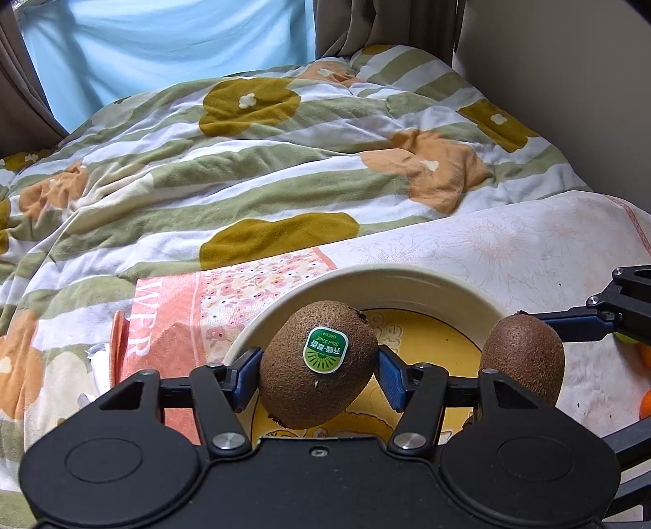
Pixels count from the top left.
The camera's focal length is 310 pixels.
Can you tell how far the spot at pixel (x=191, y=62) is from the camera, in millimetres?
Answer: Close to 954 millimetres.
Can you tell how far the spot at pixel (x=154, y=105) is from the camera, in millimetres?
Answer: Close to 722 millimetres.
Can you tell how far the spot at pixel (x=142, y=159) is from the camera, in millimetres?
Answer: Close to 602 millimetres.
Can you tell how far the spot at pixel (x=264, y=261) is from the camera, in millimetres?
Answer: Close to 274 millimetres.
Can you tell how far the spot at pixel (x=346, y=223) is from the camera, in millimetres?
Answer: Close to 485 millimetres.
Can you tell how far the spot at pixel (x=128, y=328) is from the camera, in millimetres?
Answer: Close to 201 millimetres.
